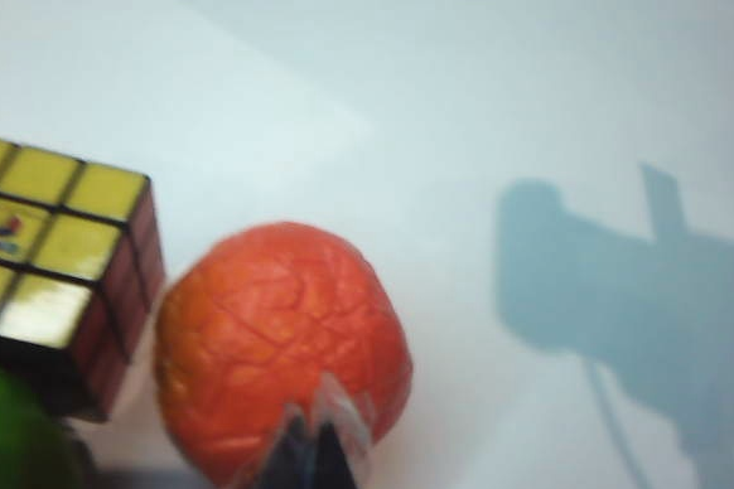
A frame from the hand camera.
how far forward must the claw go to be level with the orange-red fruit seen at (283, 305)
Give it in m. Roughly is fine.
Approx. 0.04 metres

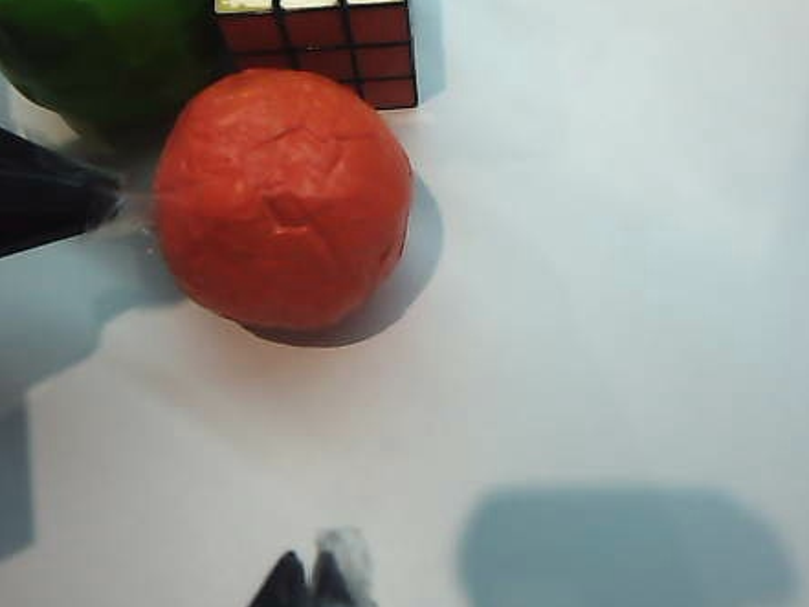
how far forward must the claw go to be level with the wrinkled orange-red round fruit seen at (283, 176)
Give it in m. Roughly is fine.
Approx. 0.12 metres

